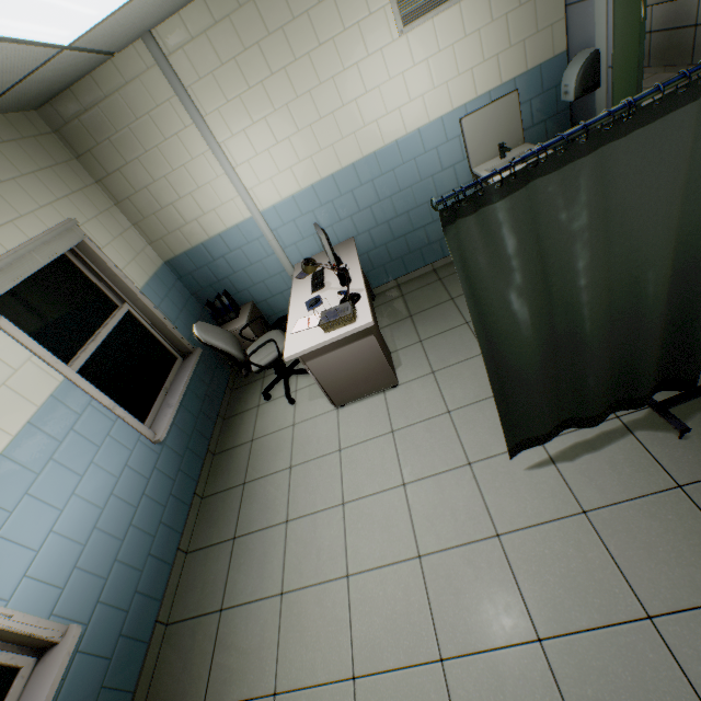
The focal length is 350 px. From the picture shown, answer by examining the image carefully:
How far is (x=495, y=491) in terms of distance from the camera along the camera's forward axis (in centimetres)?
230

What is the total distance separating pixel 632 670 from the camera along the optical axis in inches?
60.1

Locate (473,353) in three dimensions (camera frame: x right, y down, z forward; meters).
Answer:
(1.14, 0.03, 3.26)

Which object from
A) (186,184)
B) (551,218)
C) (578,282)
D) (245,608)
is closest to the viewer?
(551,218)

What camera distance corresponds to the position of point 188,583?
279 cm

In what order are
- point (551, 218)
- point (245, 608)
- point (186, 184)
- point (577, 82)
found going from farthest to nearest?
point (186, 184)
point (577, 82)
point (245, 608)
point (551, 218)

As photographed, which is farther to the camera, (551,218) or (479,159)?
(479,159)

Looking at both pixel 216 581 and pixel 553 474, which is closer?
pixel 553 474

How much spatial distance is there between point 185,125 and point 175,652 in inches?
176

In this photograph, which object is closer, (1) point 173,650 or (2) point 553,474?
(2) point 553,474

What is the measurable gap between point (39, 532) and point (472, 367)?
10.8 feet

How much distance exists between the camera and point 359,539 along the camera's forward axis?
245 cm

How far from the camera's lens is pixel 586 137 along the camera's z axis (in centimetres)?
117

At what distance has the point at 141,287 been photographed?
3.77m

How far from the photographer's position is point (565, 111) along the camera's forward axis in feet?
12.0

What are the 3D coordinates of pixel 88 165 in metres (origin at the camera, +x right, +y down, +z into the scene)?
(-2.72, -1.91, 3.63)

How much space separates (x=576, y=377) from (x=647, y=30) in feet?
26.2

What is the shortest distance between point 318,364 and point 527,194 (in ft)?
7.05

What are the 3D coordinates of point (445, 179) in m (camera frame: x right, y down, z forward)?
(1.07, -1.94, 3.96)

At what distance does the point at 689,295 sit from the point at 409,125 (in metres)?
3.01

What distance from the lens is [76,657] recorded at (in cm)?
205

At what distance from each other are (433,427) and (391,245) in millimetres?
2477

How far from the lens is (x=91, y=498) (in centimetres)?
247
